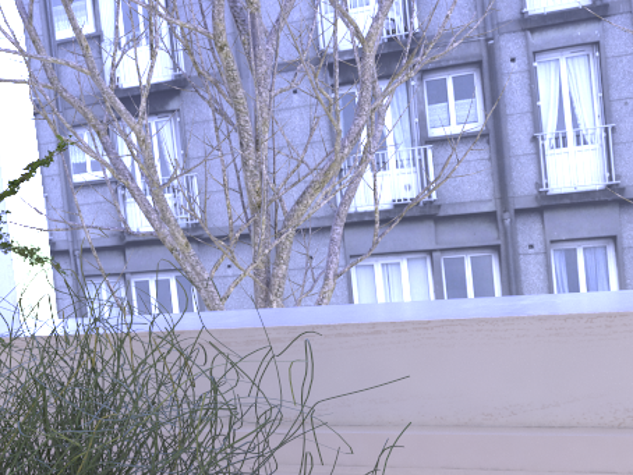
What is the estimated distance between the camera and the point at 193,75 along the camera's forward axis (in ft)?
17.3

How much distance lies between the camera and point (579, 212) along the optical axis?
4.56 m

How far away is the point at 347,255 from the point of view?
501cm

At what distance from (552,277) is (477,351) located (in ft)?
11.3

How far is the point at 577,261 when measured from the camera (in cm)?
458

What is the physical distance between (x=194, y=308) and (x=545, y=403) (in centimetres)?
424

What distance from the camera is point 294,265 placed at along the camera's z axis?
513 centimetres

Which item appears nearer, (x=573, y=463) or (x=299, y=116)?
(x=573, y=463)

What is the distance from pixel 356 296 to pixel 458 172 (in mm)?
659

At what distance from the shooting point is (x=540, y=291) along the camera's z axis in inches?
183

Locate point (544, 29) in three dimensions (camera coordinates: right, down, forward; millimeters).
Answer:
(816, -746, 4567)

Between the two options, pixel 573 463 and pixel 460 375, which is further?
pixel 460 375

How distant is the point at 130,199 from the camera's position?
5494mm

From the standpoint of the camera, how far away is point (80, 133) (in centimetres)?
560

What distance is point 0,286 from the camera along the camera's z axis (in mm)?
1728

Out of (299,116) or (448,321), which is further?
(299,116)

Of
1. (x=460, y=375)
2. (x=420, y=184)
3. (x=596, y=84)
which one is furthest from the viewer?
(x=420, y=184)

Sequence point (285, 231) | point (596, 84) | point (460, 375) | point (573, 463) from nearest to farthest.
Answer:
point (573, 463), point (460, 375), point (285, 231), point (596, 84)

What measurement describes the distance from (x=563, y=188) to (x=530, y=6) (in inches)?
26.4

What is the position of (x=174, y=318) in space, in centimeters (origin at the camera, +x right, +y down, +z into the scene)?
(-18, 10, 156)

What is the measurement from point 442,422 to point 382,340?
4.1 inches

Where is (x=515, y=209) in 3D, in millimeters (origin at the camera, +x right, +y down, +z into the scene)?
(733, -101, 4672)

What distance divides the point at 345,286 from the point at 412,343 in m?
3.76
